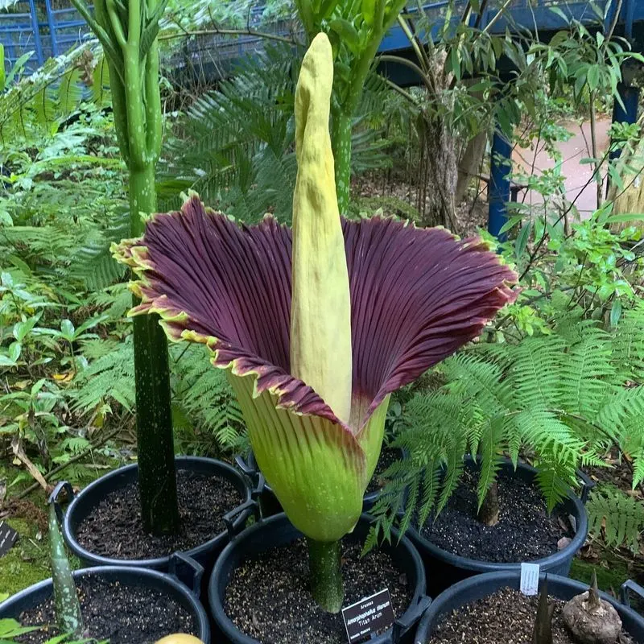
point-to-point distance the black plastic pot at (125, 479)–the corpse flower at (315, 324): 3.6 ft.
the corpse flower width estimate: 2.8 ft.
width (the speckled green stem at (152, 395)): 0.3 ft.
physical length of the plant pot rim at (151, 560): 1.7 ft.
true distance the speckled green stem at (152, 395) to the plant pot rim at (151, 560): 1.4 ft.
distant one of the plant pot rim at (151, 560), the black plastic pot at (125, 479): The black plastic pot.
the black plastic pot at (125, 479) length: 1.8 ft.
